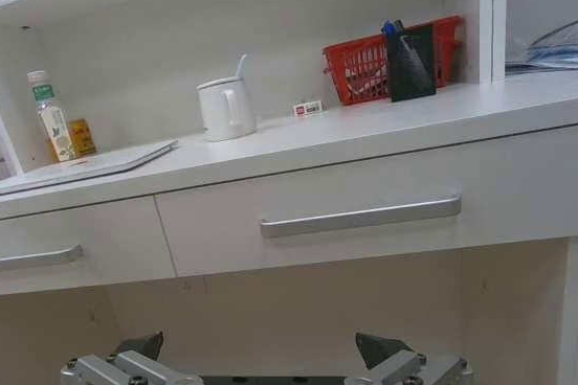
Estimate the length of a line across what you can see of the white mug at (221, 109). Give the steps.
Real span ≈ 7.8 cm
Opposite edges: (203, 113), (249, 104)
Apparent span = √((249 − 203)² + (113 − 104)²) = 47 px
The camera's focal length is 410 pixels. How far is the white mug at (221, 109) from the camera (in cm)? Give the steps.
Distance from the camera = focal length × real span / apparent span = 410 × 7.8 / 47 = 68.0 cm
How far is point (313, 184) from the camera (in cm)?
47.2
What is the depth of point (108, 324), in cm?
118.8
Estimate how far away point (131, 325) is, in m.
1.247
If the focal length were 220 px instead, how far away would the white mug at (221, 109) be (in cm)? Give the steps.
Distance from the camera = focal length × real span / apparent span = 220 × 7.8 / 47 = 36.5 cm
